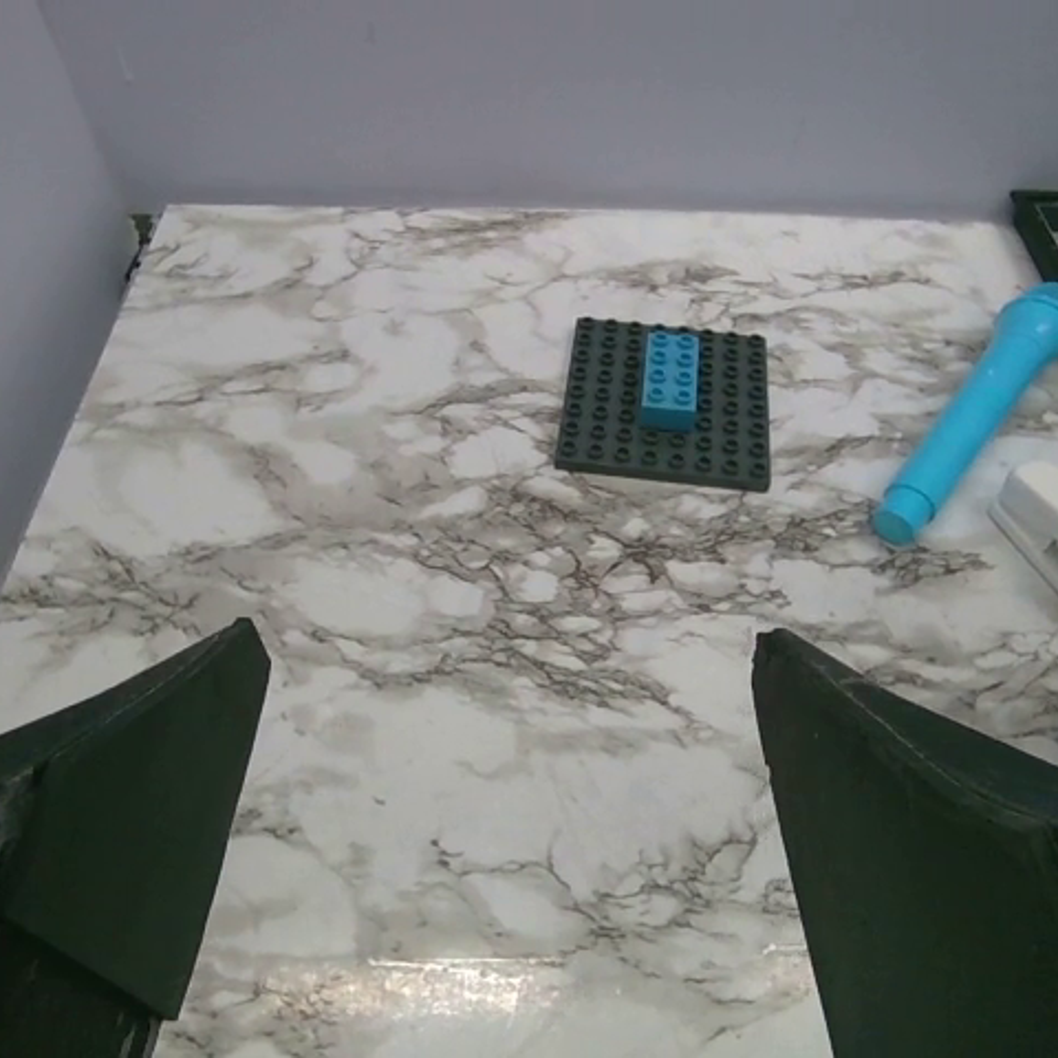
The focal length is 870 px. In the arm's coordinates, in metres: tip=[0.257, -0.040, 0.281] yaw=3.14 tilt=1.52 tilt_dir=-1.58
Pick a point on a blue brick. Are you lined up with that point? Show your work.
Blue brick: at (671, 353)
Where the gripper would land if lowered vertically: (511, 962)
Gap right in the image ≈ 0.093 m
Gap up in the image ≈ 0.338 m
Image right, in the arm's axes = (cos(yaw), sin(yaw)) = (cos(3.14), sin(3.14)) = (-1.000, 0.002)
Image up, in the arm's axes = (-sin(yaw), cos(yaw)) = (-0.002, -1.000)
Move = gap right × image right + gap up × image up = 0.093 × (-1.000, 0.002) + 0.338 × (-0.002, -1.000) = (-0.094, -0.338) m
Target = tip + move = (0.257, -0.040) + (-0.094, -0.338) = (0.163, -0.378) m
Distance to move = √((-0.094)² + (-0.338)²) = 0.351 m
Lined up (within 0.02 m)? 0.351 ≥ 0.02, so no
